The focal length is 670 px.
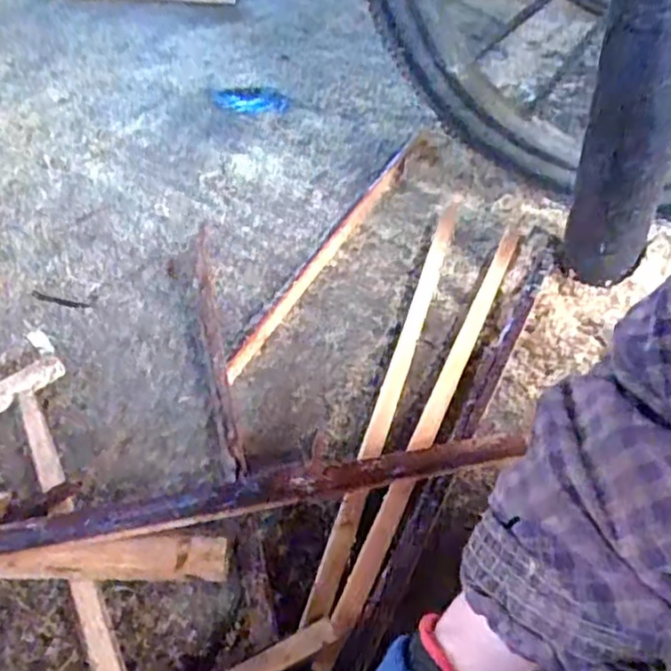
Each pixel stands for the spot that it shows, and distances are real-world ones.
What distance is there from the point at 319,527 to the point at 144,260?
16.28 inches

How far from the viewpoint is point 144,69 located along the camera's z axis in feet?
3.900

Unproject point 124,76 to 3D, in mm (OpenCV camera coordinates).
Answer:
(-376, -462, 1187)

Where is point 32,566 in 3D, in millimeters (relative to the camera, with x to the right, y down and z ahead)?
(-217, 165, 477)

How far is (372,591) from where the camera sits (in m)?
0.473

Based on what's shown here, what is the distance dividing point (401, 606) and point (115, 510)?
0.708 ft

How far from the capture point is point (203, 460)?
0.577m

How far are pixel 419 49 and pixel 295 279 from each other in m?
0.281

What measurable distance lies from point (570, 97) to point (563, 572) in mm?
997

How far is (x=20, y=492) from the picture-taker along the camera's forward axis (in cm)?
56.3

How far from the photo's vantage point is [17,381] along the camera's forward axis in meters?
0.639

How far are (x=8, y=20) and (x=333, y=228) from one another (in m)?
1.042

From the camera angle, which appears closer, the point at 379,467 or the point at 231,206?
the point at 379,467

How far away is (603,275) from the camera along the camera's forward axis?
0.662m

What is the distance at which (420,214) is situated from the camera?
836mm

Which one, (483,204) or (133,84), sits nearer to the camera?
(483,204)

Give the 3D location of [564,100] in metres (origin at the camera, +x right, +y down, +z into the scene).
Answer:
(0.368, -0.378, 1.069)

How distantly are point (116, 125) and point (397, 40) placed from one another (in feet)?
1.735

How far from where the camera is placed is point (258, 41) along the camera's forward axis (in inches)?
51.31

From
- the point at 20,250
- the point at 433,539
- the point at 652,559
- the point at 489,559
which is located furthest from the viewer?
the point at 20,250

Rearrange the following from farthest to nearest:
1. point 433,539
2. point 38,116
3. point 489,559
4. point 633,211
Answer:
point 38,116 → point 633,211 → point 433,539 → point 489,559

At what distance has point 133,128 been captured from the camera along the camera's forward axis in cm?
103.5

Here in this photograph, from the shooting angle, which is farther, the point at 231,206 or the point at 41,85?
the point at 41,85
